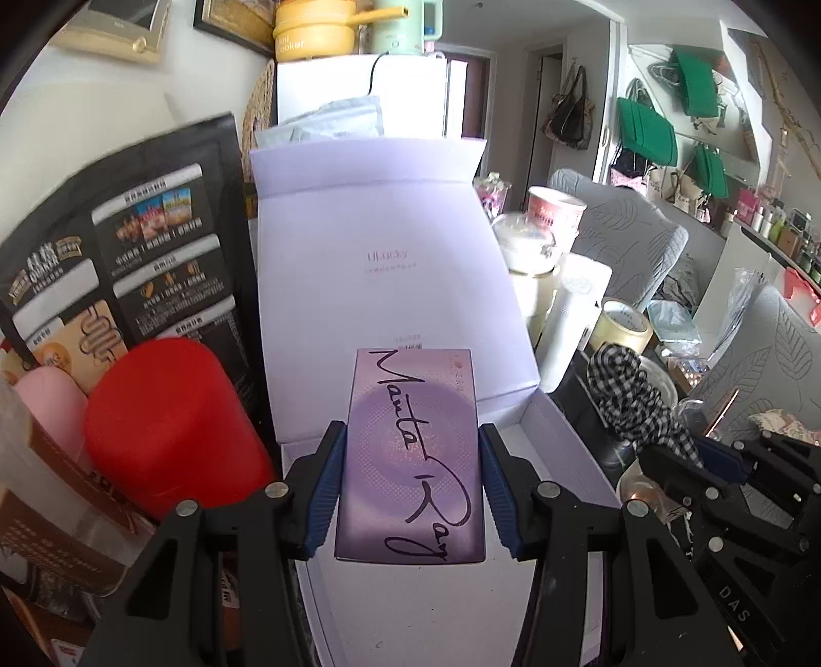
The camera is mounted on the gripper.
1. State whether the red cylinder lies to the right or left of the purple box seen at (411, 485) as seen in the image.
left
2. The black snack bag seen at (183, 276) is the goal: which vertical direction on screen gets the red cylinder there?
up
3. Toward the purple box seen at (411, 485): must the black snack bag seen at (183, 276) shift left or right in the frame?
right
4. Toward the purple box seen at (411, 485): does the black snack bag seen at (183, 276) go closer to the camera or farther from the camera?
closer
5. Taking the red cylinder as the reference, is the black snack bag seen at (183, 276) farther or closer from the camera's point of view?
farther
